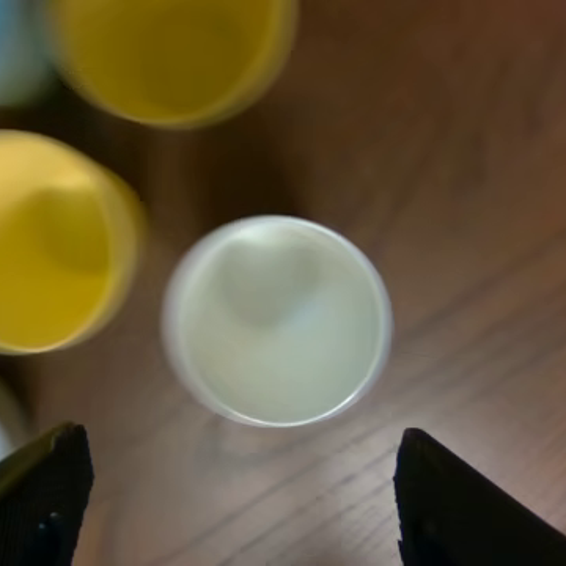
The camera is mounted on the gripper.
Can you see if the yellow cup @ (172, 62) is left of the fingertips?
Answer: yes
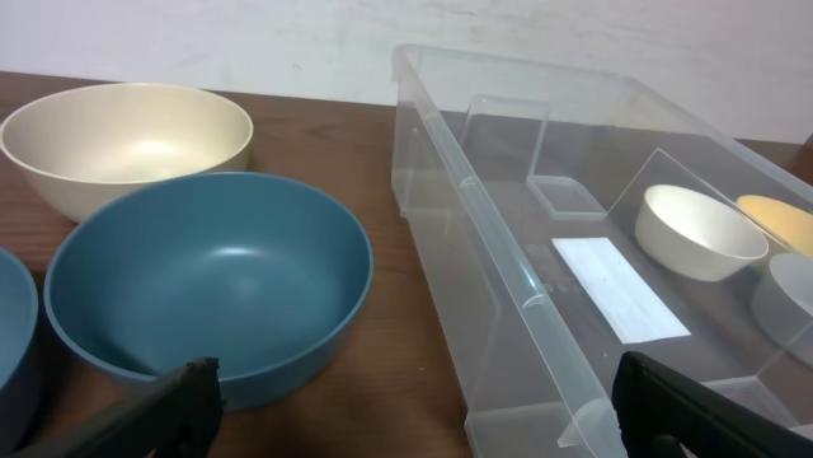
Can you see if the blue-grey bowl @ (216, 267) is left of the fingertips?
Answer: yes
